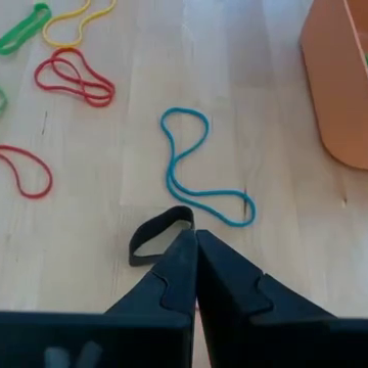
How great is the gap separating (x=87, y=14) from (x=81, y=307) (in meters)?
0.278

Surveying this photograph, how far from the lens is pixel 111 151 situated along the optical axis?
25.9 cm

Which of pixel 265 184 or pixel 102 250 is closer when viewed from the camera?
pixel 102 250

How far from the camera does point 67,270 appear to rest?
0.211 meters

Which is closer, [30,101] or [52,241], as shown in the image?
[52,241]

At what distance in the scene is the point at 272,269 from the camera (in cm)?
24.3

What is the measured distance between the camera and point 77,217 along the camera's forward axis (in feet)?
0.750

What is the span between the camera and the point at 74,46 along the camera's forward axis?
0.302 metres

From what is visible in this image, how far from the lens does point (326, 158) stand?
0.302 metres

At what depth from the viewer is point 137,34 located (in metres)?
0.326

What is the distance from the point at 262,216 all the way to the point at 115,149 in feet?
0.414

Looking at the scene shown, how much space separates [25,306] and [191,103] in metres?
0.208

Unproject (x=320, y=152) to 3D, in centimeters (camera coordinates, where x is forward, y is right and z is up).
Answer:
(30.4, 11.9, 2.7)

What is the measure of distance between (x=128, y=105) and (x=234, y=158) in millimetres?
102

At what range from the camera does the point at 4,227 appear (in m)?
0.214

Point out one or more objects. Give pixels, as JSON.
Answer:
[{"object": "black band", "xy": [157, 230]}, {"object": "blue band", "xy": [170, 179]}]

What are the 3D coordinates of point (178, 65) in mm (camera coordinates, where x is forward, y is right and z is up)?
(318, -6, 114)

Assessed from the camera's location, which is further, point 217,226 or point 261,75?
point 261,75
